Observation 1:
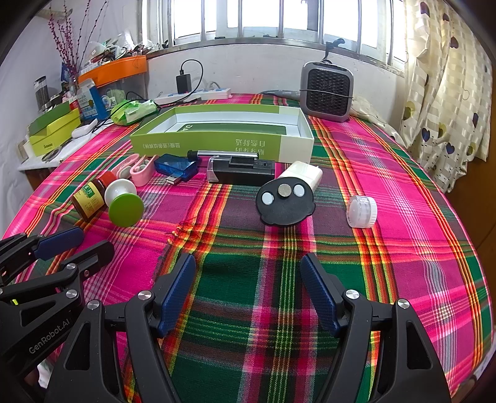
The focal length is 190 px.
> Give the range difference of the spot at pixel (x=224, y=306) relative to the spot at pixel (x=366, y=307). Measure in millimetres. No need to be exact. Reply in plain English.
Around 41 millimetres deeper.
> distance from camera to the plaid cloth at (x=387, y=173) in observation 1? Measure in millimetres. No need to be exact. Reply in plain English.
Its depth is about 212 millimetres.
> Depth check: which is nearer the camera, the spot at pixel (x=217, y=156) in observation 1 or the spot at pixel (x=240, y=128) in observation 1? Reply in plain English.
The nearer one is the spot at pixel (x=217, y=156) in observation 1.
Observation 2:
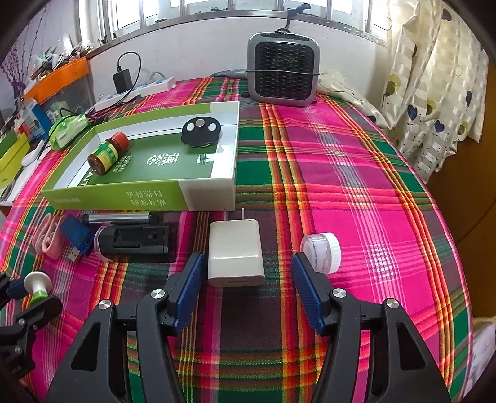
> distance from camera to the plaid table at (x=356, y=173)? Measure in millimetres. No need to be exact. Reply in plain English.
Depth: 182 millimetres.
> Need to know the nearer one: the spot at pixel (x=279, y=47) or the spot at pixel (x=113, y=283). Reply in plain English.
The spot at pixel (x=113, y=283) is the nearer one.
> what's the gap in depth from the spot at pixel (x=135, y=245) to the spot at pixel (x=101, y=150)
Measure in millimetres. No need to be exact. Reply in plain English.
About 59 millimetres.
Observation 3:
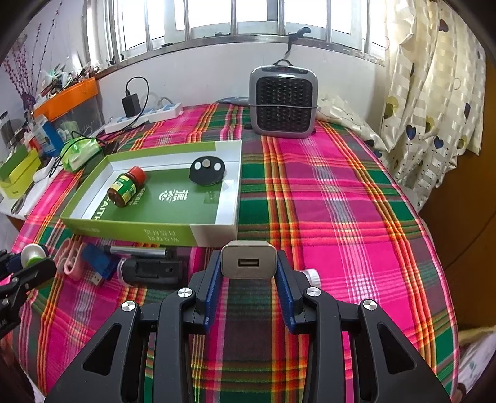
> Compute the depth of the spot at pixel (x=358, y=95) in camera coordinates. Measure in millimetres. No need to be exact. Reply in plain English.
The depth is 463 millimetres.
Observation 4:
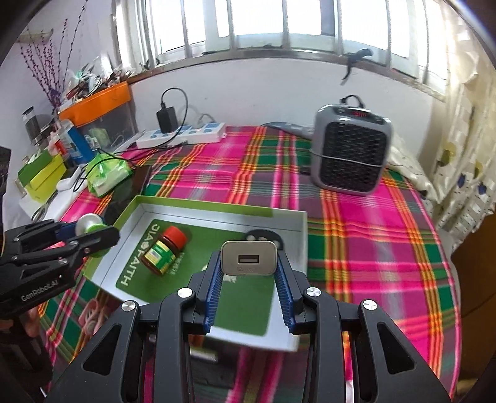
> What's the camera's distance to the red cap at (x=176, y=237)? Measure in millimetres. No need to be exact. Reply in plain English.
210 millimetres, roughly.
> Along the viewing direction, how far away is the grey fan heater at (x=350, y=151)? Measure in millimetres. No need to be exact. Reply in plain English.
224 millimetres or so.
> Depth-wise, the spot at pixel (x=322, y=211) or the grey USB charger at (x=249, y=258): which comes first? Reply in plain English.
The grey USB charger at (x=249, y=258) is the nearer one.
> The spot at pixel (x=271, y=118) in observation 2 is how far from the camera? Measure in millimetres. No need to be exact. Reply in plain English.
Its depth is about 252 millimetres.
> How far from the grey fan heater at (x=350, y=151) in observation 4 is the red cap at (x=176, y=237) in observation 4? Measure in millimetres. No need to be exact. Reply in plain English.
Straight line: 248 millimetres.
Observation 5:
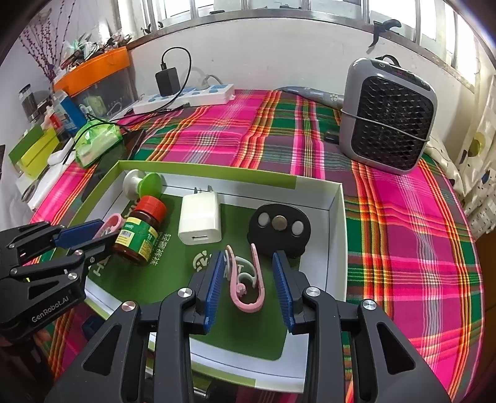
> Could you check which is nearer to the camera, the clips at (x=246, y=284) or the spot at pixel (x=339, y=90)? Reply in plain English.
The clips at (x=246, y=284) is nearer.
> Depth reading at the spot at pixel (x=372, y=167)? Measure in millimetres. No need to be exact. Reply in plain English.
It's about 199 millimetres away.
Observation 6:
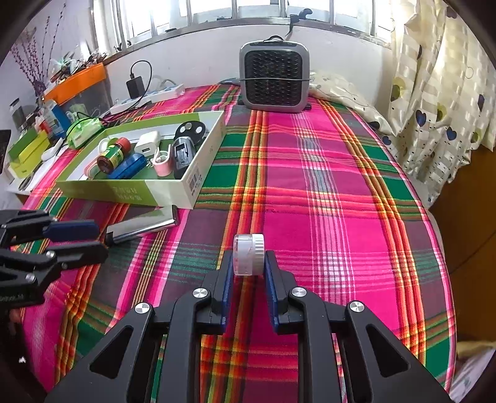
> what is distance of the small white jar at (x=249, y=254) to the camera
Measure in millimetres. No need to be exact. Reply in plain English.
Estimated at 110 millimetres.
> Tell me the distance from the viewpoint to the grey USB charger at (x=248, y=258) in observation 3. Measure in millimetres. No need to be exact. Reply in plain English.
The grey USB charger at (x=248, y=258) in observation 3 sits about 109 millimetres away.
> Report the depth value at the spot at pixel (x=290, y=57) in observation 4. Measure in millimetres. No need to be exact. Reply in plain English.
Maybe 358 millimetres.
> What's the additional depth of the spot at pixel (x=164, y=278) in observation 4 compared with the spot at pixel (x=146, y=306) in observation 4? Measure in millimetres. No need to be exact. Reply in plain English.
The spot at pixel (x=164, y=278) in observation 4 is 124 millimetres farther back.
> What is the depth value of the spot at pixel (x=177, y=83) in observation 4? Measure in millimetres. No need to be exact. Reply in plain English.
The depth is 464 millimetres.
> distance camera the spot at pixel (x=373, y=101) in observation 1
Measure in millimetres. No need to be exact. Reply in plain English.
Close to 505 millimetres.
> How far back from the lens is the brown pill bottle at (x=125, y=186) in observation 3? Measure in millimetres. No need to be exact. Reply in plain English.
The camera is 209 millimetres from the brown pill bottle at (x=125, y=186) in observation 3.
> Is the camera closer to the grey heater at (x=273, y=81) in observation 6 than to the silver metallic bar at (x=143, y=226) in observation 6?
No
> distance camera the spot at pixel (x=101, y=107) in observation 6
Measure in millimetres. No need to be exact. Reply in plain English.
Somewhere near 503 millimetres.
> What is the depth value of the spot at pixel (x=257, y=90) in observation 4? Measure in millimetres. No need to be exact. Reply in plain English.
Estimated at 439 millimetres.
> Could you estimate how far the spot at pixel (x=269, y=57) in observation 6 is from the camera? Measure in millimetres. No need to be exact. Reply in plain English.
That's 229 millimetres.
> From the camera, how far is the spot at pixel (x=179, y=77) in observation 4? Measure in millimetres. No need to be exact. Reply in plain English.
Roughly 448 millimetres from the viewpoint.
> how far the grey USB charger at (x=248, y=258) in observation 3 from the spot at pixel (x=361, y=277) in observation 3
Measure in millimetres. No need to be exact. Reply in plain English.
It's about 120 millimetres.
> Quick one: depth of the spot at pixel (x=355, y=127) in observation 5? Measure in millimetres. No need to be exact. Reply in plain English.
Looks like 171 millimetres.
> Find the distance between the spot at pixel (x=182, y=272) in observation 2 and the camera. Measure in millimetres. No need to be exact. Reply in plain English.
Somewhere near 92 millimetres.
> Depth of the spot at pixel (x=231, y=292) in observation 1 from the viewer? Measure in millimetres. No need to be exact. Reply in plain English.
109 millimetres.
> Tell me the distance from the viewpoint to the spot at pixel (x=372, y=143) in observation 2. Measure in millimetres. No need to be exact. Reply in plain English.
It's roughly 229 millimetres from the lens.
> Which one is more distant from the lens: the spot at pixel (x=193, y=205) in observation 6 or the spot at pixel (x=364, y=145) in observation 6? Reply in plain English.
Farther: the spot at pixel (x=364, y=145) in observation 6
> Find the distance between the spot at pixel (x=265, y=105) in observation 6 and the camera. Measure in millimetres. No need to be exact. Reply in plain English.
293 millimetres or so.
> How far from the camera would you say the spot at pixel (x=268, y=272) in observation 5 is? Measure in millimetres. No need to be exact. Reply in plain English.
135 millimetres from the camera.
